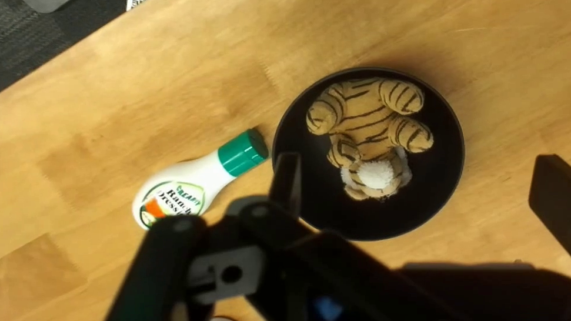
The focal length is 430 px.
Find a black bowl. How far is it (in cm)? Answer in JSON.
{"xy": [367, 223], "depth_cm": 43.6}
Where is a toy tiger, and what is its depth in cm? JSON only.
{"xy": [367, 121], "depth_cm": 37.8}
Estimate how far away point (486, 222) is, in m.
0.480
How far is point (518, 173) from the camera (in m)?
0.458
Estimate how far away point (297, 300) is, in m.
0.097
